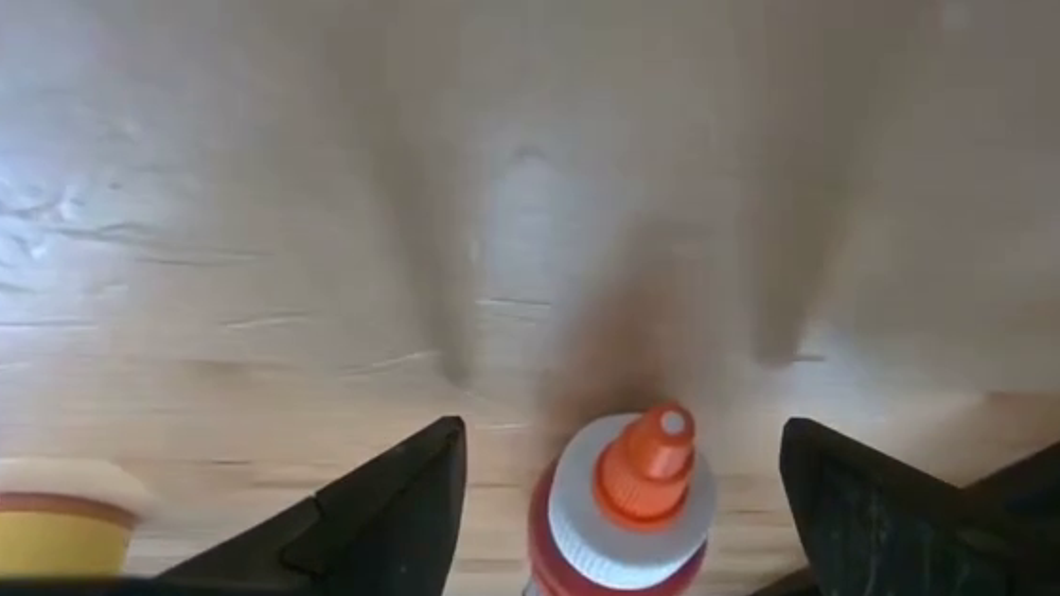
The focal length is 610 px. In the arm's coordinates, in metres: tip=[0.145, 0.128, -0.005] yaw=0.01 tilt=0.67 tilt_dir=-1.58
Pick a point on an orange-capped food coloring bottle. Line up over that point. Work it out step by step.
Orange-capped food coloring bottle: pixel (625, 490)
Where the gripper would land: (640, 442)
Error right in the picture: about -0.004 m
Error up in the picture: about 0.010 m (as if seen from straight overhead; perspective puts the point's pixel below the landing spot)
Picture right, in the arm's axes = (cos(yaw), sin(yaw)) = (cos(0.01), sin(0.01)) = (1.000, 0.010)
Picture up, in the arm's axes = (-sin(yaw), cos(yaw)) = (-0.010, 1.000)
Move = error right * picture right + error up * picture up = -0.004 * (1.000, 0.010) + 0.010 * (-0.010, 1.000) = (-0.004, 0.010) m
New position = tip + move = (0.145, 0.128) + (-0.004, 0.010) = (0.141, 0.138) m
Distance to move = sqrt((-0.004)^2 + 0.010^2) = 0.011 m
Already lined up (within 0.02 m)? 0.011 < 0.02, so yes
